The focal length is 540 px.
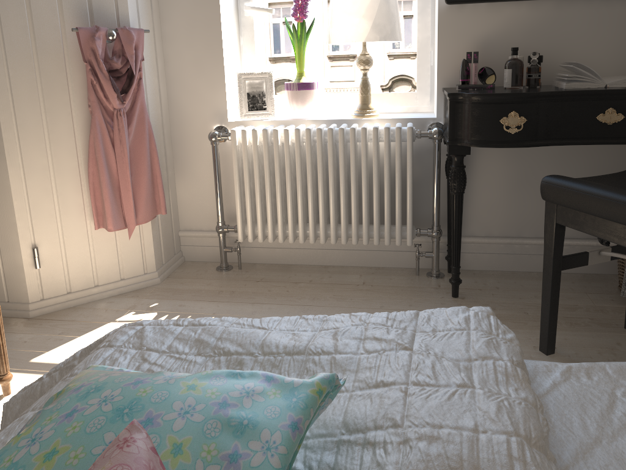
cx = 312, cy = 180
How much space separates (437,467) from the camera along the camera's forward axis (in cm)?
55

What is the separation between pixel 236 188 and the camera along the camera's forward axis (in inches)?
94.8

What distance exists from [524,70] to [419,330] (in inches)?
67.5

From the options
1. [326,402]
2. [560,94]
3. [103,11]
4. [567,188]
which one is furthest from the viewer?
[103,11]

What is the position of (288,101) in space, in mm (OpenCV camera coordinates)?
(-115, -368, 2507)

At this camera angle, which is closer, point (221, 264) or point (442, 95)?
point (442, 95)

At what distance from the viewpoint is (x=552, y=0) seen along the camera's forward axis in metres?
2.17

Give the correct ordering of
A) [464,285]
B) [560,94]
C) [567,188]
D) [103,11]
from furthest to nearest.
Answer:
[464,285] > [103,11] > [560,94] > [567,188]

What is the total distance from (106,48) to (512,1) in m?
1.64

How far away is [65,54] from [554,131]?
6.06 feet

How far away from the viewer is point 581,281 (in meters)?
2.29

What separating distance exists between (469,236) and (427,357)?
70.0 inches

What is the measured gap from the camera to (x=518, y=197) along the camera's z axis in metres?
2.36

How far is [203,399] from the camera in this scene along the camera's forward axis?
1.74 ft

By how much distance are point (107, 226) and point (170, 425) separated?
1.83m

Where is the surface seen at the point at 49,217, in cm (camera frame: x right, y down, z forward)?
(-105, 15, 214)

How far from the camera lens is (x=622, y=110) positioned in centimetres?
187

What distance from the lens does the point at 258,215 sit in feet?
7.94

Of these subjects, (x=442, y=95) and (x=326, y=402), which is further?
(x=442, y=95)

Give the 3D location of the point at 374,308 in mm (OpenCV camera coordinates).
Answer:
(241, 502, 2116)

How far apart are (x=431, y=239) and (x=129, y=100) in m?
1.45

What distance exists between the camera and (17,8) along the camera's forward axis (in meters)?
1.97

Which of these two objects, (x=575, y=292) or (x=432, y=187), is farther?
(x=432, y=187)
